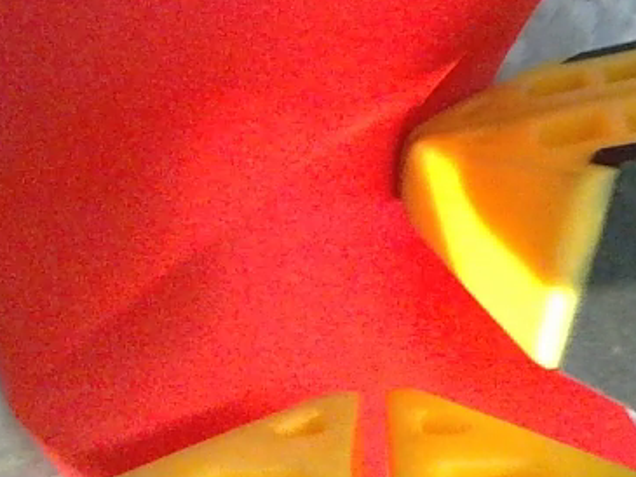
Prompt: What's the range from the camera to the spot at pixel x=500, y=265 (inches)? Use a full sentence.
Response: The z-distance from the camera to the spot at pixel x=500, y=265 is 4.1 inches.

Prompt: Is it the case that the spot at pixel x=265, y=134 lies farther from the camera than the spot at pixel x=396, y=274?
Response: No

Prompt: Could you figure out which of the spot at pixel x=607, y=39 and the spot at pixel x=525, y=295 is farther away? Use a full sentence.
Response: Checking the spot at pixel x=607, y=39 against the spot at pixel x=525, y=295, the farther from the camera turns out to be the spot at pixel x=607, y=39.

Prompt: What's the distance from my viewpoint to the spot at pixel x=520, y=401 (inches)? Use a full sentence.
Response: The photo places the spot at pixel x=520, y=401 at a depth of 5.8 inches.

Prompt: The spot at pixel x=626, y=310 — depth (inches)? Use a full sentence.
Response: The distance between the camera and the spot at pixel x=626, y=310 comes out to 3.8 inches.

